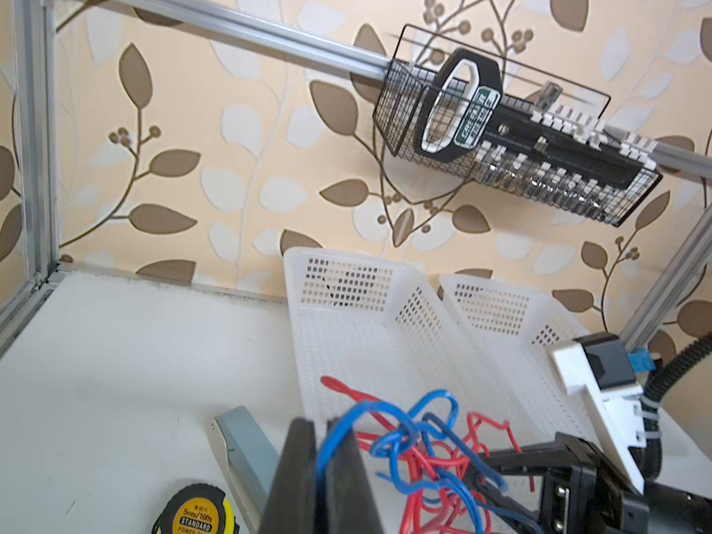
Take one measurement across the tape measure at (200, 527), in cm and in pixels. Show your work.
Real span ≈ 7.6 cm
Edges: (153, 527), (238, 527)
Span in the image = 238 - 153 = 85 px
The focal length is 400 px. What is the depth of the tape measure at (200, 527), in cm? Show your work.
Distance from the camera = focal length · real span / span in the image = 400 · 7.6 / 85 = 35.8 cm
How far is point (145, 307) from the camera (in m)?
0.628
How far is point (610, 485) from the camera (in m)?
0.248
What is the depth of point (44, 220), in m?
0.634
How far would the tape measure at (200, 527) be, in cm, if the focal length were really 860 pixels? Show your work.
Distance from the camera = focal length · real span / span in the image = 860 · 7.6 / 85 = 76.9 cm
